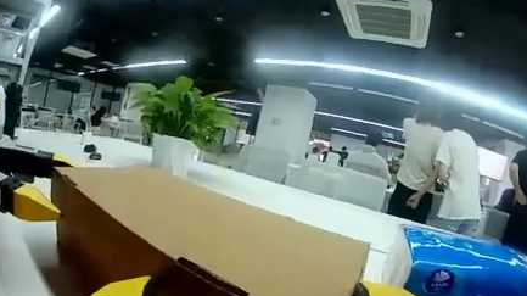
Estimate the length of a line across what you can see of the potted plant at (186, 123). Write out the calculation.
True size ≈ 28.0 cm
Edge pixels: (150, 135), (229, 111)
Size in pixels = sqrt((229 - 150)^2 + (135 - 111)^2) = 83 px
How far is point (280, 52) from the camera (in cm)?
379.2
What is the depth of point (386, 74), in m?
3.299
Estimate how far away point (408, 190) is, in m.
1.687
